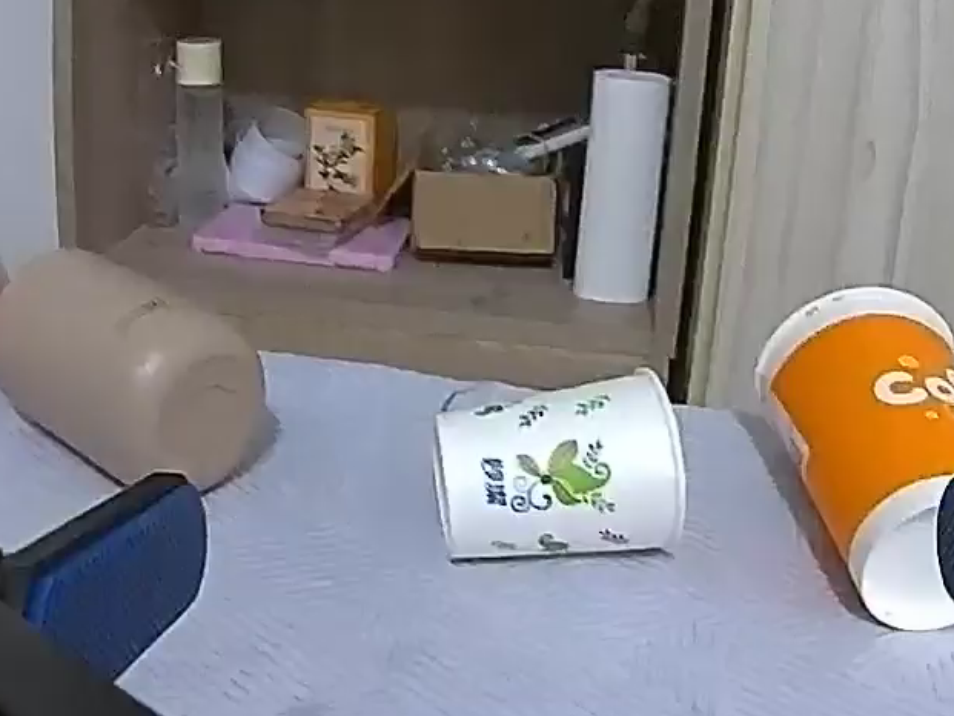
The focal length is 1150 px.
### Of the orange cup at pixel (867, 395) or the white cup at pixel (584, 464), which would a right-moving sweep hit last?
The orange cup

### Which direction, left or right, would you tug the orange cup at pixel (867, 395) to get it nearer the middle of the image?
Left

